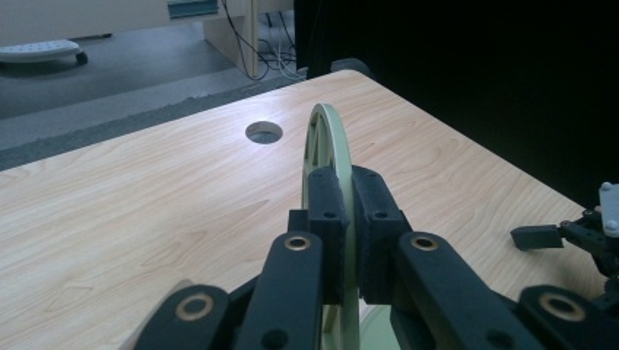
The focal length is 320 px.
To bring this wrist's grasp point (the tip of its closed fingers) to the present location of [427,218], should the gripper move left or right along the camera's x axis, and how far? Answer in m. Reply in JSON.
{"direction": "right", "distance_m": 0.120}

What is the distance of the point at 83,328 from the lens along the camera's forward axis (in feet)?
0.771

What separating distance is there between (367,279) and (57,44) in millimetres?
1994

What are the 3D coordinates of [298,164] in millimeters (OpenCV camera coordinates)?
(-14, -14, 390)

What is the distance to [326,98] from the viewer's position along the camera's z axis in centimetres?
50.6

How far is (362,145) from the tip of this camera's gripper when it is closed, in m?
0.326

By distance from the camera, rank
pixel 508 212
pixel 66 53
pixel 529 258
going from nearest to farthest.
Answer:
pixel 529 258 → pixel 508 212 → pixel 66 53

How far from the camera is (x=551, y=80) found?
29.96 inches

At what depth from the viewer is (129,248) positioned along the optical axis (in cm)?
28.5

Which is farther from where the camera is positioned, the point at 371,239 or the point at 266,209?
the point at 266,209

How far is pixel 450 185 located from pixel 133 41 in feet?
6.714

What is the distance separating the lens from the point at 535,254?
1.078ft

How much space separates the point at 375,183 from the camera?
0.321ft

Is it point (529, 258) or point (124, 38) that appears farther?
point (124, 38)

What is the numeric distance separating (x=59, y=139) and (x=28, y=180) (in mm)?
1106

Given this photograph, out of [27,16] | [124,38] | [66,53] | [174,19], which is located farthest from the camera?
[124,38]

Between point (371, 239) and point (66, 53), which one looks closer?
point (371, 239)

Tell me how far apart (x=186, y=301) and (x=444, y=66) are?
1126mm

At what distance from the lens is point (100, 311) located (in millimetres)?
245

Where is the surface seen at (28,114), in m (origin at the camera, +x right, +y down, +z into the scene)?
(-1.150, -0.249, 1.285)

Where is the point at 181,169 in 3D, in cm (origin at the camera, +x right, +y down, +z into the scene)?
(-14.6, -0.6, 36.1)

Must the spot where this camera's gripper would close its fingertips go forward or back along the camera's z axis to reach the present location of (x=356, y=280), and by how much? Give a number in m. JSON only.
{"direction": "back", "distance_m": 0.028}

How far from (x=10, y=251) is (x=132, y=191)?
0.344ft

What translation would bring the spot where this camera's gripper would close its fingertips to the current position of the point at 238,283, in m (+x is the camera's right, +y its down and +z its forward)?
(-0.071, 0.086, 0.160)

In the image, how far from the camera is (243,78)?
65.71 inches

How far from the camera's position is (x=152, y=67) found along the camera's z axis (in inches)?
65.00

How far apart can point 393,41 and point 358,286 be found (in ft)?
4.138
